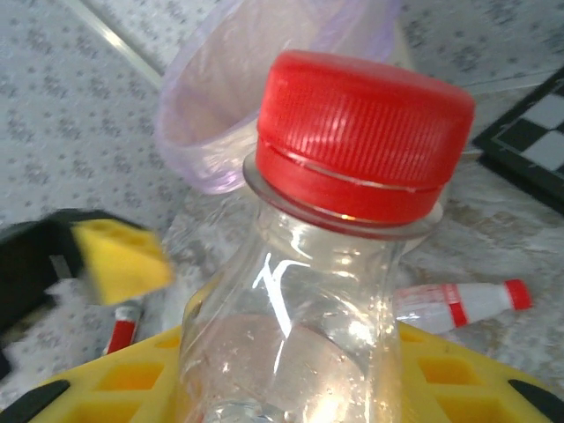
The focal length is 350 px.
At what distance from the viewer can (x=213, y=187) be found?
0.952ft

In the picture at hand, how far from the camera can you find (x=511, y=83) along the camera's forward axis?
499mm

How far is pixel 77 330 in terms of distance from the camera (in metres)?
0.766

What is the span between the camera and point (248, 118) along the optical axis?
0.845 ft

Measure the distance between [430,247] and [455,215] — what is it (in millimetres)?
52

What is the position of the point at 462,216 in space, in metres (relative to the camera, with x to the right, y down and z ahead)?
(0.228, 0.006, 0.436)

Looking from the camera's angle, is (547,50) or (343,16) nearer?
(343,16)

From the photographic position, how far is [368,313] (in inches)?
2.58

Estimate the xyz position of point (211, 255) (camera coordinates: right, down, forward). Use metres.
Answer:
(-0.144, 0.088, 0.698)

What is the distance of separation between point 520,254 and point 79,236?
1.383 ft

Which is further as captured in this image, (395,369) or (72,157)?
(72,157)

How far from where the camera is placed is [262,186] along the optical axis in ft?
0.215

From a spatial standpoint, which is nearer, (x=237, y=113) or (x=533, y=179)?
(x=533, y=179)

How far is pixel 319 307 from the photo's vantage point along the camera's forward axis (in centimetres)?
6.4

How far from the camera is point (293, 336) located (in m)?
0.062

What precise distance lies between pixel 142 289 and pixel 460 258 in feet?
1.184

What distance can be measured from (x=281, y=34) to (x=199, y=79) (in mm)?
125
